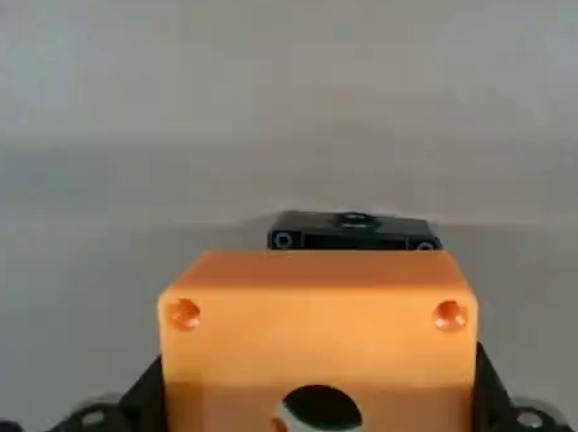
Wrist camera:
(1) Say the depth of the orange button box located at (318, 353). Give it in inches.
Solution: 5
